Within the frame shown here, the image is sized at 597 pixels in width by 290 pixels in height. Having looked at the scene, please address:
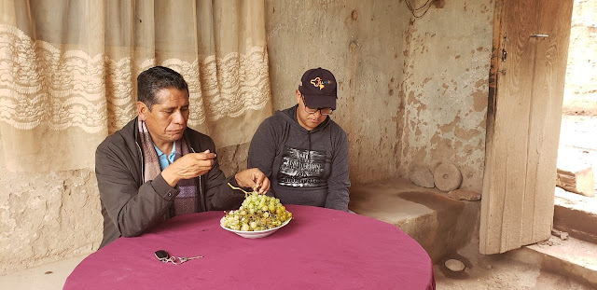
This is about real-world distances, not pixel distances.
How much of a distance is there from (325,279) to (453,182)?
326 centimetres

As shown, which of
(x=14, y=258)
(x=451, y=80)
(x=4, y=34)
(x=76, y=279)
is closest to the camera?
(x=76, y=279)

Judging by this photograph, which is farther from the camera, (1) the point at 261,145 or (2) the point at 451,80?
(2) the point at 451,80

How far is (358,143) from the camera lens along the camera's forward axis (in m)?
4.42

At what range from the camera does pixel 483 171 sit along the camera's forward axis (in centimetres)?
400

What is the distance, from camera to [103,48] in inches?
94.6

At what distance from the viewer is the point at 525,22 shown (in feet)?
11.6

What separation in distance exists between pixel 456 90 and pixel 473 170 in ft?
2.58

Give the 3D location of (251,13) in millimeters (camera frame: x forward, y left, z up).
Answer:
(3158, 339, 946)

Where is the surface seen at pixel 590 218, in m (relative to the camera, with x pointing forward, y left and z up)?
(4.12, -2.74, -0.69)

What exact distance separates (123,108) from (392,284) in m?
1.90

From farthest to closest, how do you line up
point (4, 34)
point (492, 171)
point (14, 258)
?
point (492, 171) → point (14, 258) → point (4, 34)

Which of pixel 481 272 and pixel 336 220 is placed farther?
pixel 481 272

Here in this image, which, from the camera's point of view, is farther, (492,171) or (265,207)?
(492,171)

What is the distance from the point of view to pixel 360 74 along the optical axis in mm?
4266

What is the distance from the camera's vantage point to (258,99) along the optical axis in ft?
10.8

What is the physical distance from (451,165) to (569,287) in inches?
56.0

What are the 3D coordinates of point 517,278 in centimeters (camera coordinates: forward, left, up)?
(375, -187, -114)

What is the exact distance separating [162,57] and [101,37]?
1.43 feet

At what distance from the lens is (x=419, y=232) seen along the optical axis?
3.72 m

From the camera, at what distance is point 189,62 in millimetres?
2805

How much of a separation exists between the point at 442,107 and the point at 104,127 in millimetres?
3217

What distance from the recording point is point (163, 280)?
1.37 m
